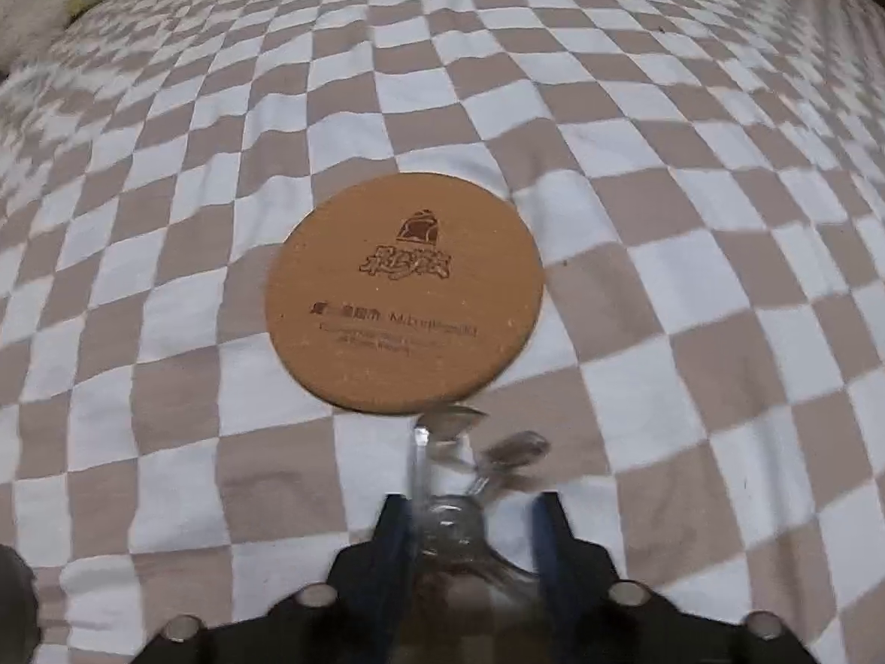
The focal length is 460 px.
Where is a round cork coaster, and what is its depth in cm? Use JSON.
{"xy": [407, 290], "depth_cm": 14.7}
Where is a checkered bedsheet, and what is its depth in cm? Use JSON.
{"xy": [792, 368], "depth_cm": 13.7}
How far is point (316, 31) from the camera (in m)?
0.23
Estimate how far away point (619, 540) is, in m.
0.12
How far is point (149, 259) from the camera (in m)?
0.16
